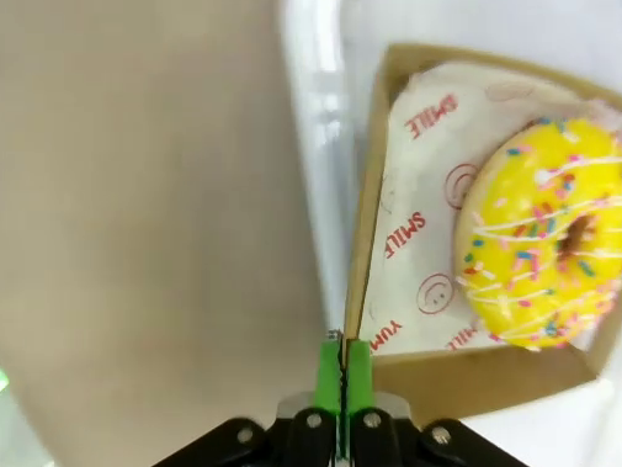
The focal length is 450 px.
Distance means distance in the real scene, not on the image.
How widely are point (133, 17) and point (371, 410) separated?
195mm

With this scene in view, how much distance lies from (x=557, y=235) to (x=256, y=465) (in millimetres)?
122

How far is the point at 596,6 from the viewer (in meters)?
0.148

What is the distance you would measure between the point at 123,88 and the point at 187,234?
0.263 ft

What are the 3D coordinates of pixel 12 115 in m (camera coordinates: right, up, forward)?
(-0.167, 0.069, 0.205)

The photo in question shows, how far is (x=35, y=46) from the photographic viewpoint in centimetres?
19.1

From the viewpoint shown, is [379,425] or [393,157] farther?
[393,157]

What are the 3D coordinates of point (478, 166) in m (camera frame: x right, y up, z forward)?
(0.059, 0.024, 0.149)

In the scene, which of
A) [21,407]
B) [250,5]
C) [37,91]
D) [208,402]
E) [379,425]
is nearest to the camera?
[379,425]

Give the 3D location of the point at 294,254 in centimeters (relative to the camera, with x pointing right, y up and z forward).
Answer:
(-0.8, -1.0, 21.5)

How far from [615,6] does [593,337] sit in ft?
0.520

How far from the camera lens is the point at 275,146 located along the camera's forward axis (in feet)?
0.650

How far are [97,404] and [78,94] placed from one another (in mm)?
201

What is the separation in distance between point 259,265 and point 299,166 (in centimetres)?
5.3

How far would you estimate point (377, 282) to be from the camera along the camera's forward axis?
16.3cm

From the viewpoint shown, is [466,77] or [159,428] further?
[159,428]

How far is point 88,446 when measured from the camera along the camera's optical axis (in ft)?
0.931

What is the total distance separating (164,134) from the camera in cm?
20.1

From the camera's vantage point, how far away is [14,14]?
0.186 m

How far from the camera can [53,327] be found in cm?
24.8

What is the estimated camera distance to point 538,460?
0.237 m

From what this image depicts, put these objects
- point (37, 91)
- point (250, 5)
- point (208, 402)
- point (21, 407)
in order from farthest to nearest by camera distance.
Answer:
1. point (21, 407)
2. point (208, 402)
3. point (37, 91)
4. point (250, 5)
